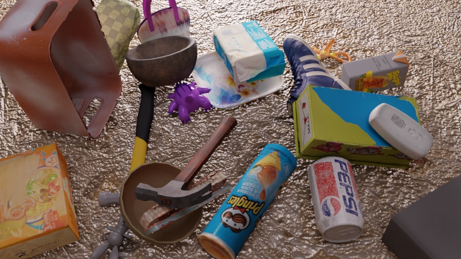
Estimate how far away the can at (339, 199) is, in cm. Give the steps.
Edge pixels: (324, 157), (345, 242)
True size parallel to the image plane ≈ 15.2 cm
Size in the image = √((345 − 324)² + (242 − 157)²) = 88 px
Focal length ≈ 430 px
Distance = focal length × true size / size in the image = 430 × 15.2 / 88 = 74.3 cm
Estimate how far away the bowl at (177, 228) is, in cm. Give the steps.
Edge pixels: (120, 210), (202, 210)
True size parallel to the image plane ≈ 14.6 cm
Size in the image = 202 − 120 = 82 px
Distance = focal length × true size / size in the image = 430 × 14.6 / 82 = 76.6 cm
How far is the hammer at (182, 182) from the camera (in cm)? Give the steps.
Edge pixels: (136, 198), (237, 121)
True size parallel to the image plane ≈ 23.3 cm
Size in the image = √((237 − 136)² + (198 − 121)²) = 127 px
Distance = focal length × true size / size in the image = 430 × 23.3 / 127 = 78.9 cm
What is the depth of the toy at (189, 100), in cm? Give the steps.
Edge pixels: (168, 106), (212, 106)
True size parallel to the image plane ≈ 9.5 cm
Size in the image = 212 − 168 = 44 px
Distance = focal length × true size / size in the image = 430 × 9.5 / 44 = 92.8 cm
